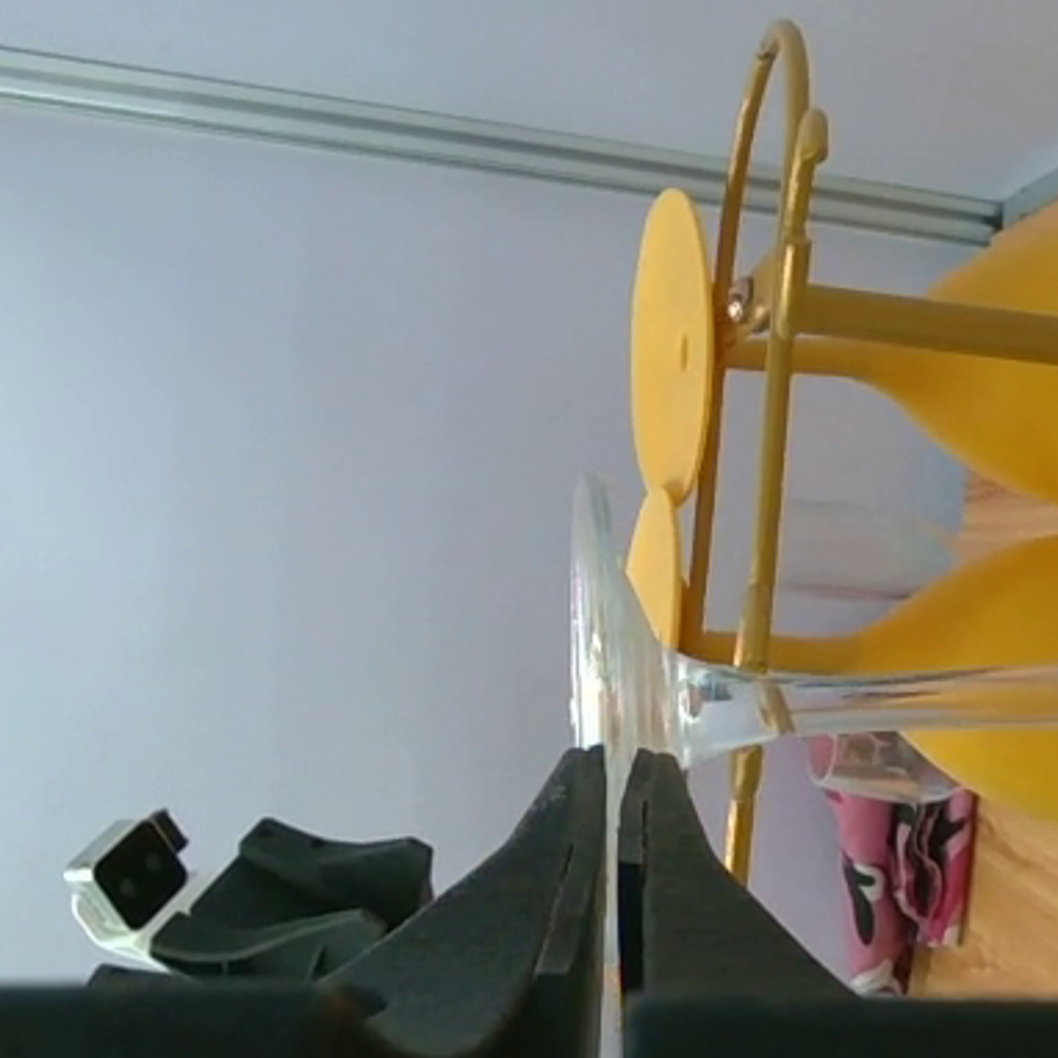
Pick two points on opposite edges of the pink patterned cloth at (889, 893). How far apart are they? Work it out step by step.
Physical size ≈ 9.3 cm
Edges: (846, 893), (965, 893)
Size in pixels = 965 - 846 = 119 px
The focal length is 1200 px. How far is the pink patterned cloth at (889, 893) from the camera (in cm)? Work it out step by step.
Depth = focal length · physical size / size in pixels = 1200 · 9.3 / 119 = 93.8 cm
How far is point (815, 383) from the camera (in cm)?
97.5
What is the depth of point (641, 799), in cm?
12.1
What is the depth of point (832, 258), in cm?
96.8
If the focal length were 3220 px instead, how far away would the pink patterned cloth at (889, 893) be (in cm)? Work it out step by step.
Depth = focal length · physical size / size in pixels = 3220 · 9.3 / 119 = 251.6 cm
